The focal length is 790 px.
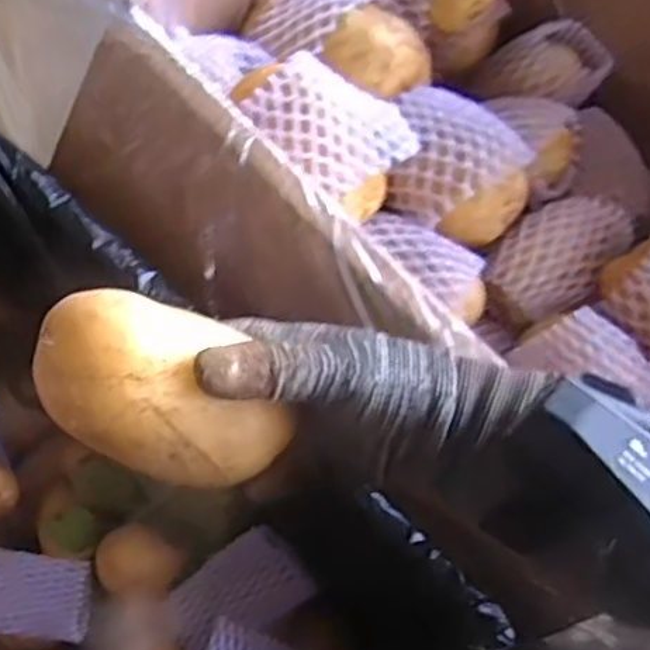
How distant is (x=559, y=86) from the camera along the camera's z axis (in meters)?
0.618

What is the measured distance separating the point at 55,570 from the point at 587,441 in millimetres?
378

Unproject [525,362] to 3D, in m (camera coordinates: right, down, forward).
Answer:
(0.116, 0.026, 0.515)

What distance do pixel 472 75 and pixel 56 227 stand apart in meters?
0.355

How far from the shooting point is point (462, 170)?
1.722ft

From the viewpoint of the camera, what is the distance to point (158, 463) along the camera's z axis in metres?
0.327

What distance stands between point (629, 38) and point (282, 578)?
1.440ft

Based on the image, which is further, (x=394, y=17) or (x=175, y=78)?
(x=394, y=17)

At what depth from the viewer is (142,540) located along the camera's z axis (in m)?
0.516

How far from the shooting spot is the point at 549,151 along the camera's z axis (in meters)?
0.578

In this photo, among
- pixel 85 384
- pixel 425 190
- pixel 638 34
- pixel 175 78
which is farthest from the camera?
pixel 638 34

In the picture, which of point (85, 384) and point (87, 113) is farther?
point (87, 113)

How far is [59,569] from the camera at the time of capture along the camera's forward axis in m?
0.516

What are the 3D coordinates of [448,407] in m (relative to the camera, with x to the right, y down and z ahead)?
(0.048, 0.036, 0.340)

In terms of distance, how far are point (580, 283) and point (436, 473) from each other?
0.236m

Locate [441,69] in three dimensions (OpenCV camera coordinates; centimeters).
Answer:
(8.1, -19.3, 67.4)

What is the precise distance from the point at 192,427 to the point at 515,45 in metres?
0.438

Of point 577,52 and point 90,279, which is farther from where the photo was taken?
point 577,52

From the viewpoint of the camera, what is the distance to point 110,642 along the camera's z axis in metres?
0.541

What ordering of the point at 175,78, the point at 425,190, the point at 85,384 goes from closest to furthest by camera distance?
1. the point at 85,384
2. the point at 175,78
3. the point at 425,190

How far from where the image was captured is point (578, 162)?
615 mm

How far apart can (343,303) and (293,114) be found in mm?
121

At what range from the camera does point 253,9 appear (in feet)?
1.971
